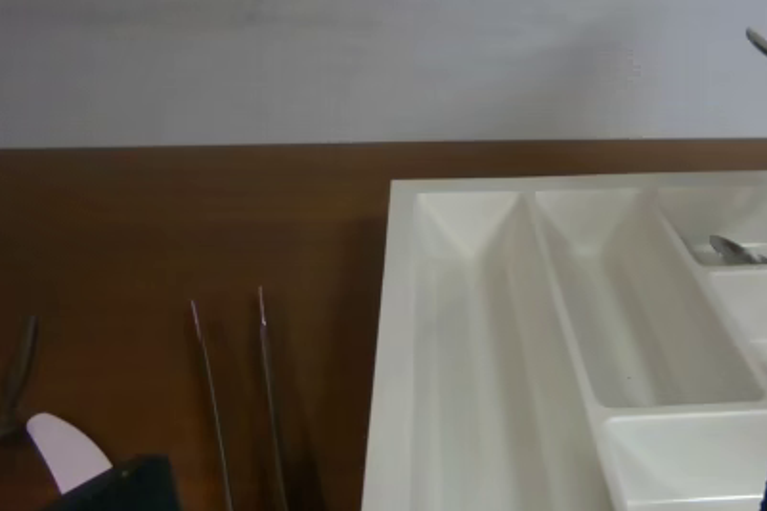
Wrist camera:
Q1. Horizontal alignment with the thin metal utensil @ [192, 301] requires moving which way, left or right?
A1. Pretty sure it's left.

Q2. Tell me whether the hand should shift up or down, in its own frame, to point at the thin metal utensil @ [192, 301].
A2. In gripper coordinates, pointing straight at the thin metal utensil @ [192, 301] requires the gripper to move down.

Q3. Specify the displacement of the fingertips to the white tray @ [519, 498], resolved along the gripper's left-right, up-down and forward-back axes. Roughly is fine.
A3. Go 20 millimetres right, 147 millimetres down and 135 millimetres forward.

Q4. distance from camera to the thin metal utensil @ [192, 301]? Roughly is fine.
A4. 398 millimetres from the camera.

